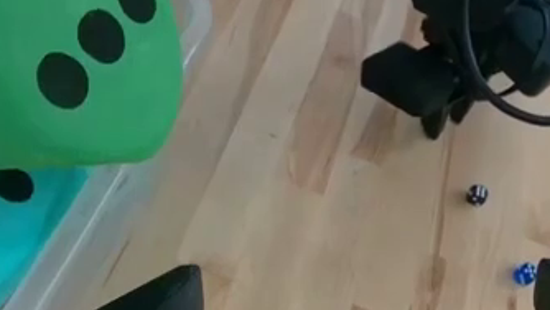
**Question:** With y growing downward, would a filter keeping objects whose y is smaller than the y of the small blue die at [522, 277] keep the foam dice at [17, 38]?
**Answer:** Yes

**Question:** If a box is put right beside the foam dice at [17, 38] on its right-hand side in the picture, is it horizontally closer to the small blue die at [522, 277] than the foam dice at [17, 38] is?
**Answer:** Yes

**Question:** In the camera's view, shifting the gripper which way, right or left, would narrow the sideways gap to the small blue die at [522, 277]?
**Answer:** Right

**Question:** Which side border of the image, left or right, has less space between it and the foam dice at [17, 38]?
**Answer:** Left

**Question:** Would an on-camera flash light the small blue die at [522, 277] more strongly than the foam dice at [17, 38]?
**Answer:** No

